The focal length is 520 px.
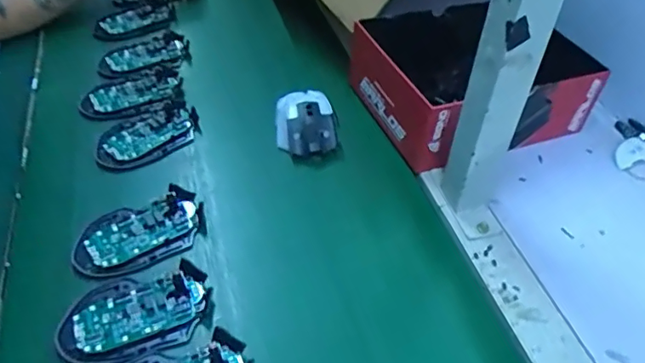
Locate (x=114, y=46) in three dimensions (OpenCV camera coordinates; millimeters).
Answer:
(-302, -196, 761)

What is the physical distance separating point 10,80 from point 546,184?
68.3 centimetres

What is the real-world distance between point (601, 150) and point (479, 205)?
20.0 centimetres

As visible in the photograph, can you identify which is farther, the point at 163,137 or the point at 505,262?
the point at 163,137

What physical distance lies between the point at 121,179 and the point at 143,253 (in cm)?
12.2

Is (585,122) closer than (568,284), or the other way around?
(568,284)

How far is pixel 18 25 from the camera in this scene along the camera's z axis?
761 millimetres

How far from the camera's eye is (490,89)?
16.62 inches

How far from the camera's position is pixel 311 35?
687 millimetres

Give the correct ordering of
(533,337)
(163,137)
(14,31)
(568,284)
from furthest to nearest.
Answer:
(14,31) > (163,137) > (568,284) > (533,337)

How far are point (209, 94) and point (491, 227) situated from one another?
0.410 m

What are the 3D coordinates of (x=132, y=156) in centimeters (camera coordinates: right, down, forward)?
(-20.8, -2.8, 57.4)

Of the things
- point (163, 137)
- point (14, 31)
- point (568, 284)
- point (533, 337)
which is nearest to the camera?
point (533, 337)

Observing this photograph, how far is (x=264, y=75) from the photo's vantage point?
2.373 ft

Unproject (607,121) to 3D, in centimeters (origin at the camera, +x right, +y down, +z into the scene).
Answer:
(35.6, -7.5, 63.5)

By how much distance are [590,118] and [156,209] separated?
20.62 inches

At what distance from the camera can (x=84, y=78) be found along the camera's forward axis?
682mm

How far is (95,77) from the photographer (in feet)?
2.264

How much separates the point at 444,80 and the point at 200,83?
329 millimetres

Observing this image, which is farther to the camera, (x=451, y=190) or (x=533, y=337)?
(x=451, y=190)

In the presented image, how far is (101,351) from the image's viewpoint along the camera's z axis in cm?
40.8

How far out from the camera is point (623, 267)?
0.494 metres

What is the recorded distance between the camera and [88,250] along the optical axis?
1.549 feet
